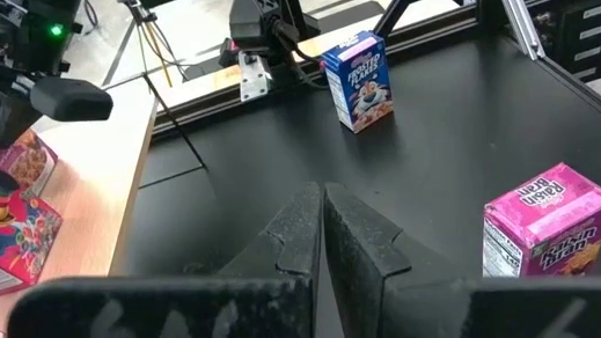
Along its longest axis, the blue cereal box @ 357,72 measures 13 cm.
A gripper closing on the blue cereal box @ 357,72 needs an opening of about 8 cm.
Measured from the camera, the blue cereal box @ 357,72 is 49 cm away.
The real-world distance between the blue cereal box @ 357,72 and the pink Raisin Bran box @ 547,220 is approximately 29 cm.
